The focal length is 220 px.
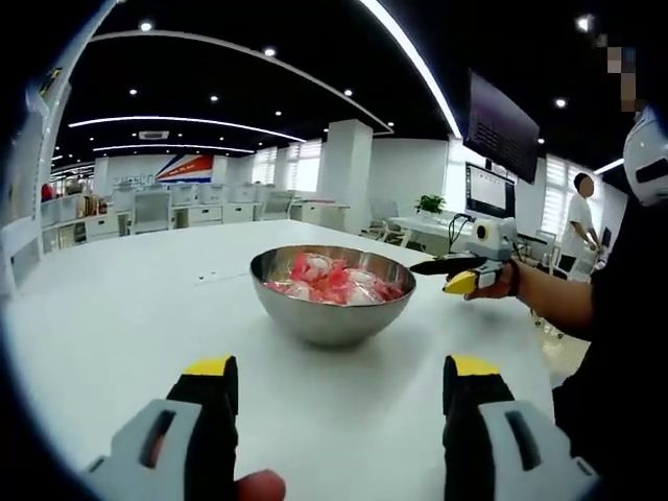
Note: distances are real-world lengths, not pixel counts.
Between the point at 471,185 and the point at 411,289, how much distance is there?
0.82 m

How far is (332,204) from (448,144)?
3.03 m

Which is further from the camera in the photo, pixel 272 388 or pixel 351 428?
pixel 272 388

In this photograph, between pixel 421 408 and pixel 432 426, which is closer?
pixel 432 426

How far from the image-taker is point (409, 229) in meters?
2.24

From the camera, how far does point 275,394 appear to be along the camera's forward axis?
169 millimetres

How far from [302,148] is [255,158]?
1629 millimetres

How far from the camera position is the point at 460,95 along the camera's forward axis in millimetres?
2420

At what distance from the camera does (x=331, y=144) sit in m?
4.28

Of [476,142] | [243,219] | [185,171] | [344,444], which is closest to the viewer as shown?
[344,444]

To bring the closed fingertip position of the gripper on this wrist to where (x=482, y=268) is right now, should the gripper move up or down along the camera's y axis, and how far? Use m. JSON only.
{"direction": "up", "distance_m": 0.029}

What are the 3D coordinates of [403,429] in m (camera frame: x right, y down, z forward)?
(0.054, 0.151, 0.140)

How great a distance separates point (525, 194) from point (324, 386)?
4761 millimetres

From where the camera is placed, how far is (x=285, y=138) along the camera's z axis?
550.7 cm

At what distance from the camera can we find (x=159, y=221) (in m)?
1.54

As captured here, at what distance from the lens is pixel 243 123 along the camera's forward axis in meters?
4.18

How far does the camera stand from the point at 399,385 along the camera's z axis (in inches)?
7.67

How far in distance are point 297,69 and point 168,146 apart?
18.441 feet

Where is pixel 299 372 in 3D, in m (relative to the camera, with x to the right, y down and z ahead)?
(-0.044, 0.122, 0.203)

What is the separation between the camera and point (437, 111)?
10.304ft

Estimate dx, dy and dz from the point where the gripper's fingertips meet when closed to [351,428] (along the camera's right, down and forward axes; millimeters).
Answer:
(11, 95, 17)

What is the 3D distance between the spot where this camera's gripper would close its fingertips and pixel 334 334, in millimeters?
78

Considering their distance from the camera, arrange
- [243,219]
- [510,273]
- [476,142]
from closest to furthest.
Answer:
[510,273] → [476,142] → [243,219]

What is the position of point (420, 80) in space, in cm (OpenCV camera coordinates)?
(116.9, -257.2, 235.1)

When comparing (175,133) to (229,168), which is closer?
(175,133)

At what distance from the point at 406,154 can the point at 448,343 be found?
5199 mm

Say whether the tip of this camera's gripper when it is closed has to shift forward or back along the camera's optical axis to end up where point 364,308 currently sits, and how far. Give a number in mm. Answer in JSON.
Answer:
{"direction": "forward", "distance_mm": 56}
